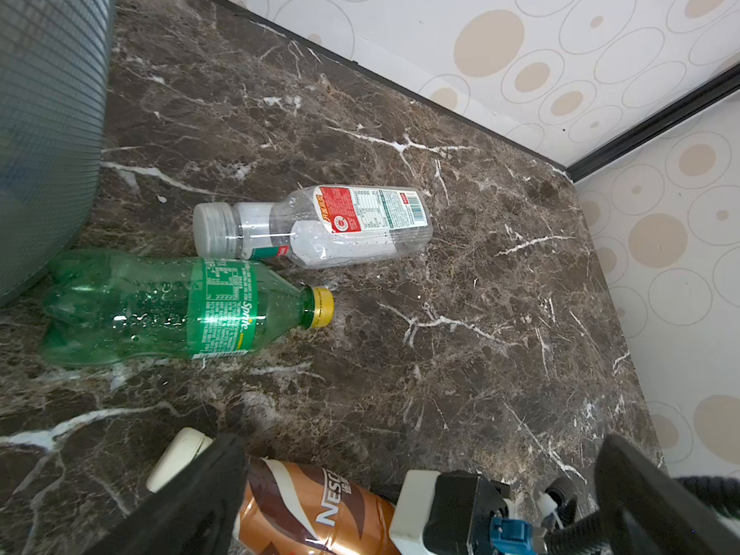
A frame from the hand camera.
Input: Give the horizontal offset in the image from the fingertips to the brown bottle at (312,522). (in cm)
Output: 6.3cm to the left
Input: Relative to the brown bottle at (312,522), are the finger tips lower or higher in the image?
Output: Higher
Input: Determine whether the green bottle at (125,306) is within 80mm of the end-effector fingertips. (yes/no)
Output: No
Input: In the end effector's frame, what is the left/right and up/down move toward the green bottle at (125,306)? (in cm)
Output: 15.8cm to the left; 2.2cm down
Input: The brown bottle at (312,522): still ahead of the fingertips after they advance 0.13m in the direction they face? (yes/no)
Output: No
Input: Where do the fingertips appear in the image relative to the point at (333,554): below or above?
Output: Above
